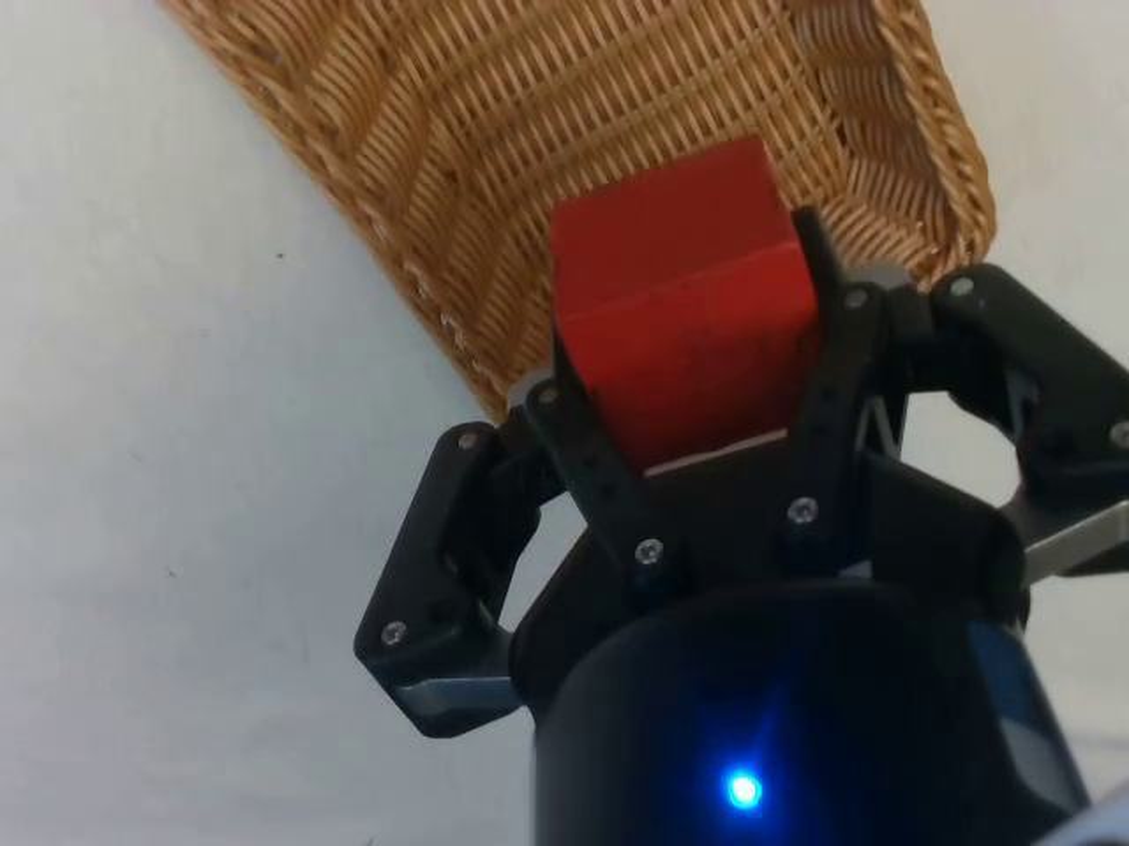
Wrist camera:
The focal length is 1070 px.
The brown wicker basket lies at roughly 39 centimeters from the camera.
